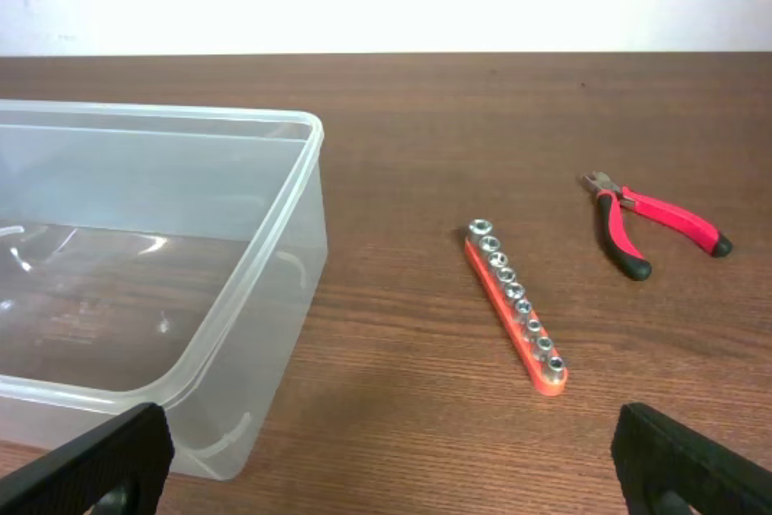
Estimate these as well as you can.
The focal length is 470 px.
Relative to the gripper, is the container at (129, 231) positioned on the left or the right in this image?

Left.

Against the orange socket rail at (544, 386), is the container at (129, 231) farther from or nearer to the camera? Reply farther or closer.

Farther.

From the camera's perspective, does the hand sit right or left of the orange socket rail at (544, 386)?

Left.

